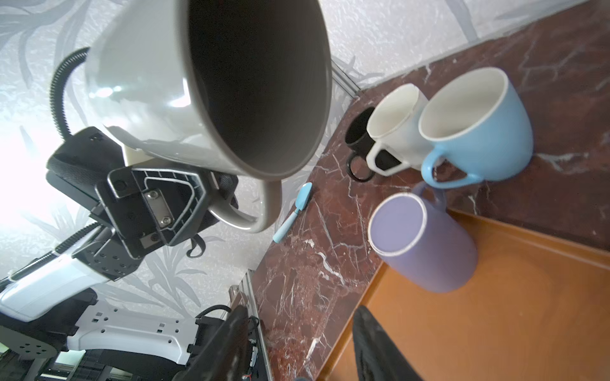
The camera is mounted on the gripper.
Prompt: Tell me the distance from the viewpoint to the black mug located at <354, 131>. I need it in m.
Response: The black mug located at <354, 131> sits 0.443 meters from the camera.

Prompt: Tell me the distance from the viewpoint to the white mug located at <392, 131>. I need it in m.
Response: The white mug located at <392, 131> sits 0.292 meters from the camera.

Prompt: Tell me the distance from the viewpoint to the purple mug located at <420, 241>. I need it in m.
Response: The purple mug located at <420, 241> sits 0.212 meters from the camera.

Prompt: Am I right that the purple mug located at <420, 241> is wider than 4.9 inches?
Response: No

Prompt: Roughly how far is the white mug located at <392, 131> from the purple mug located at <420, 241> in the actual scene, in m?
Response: Between the white mug located at <392, 131> and the purple mug located at <420, 241>, the distance is 0.147 meters.

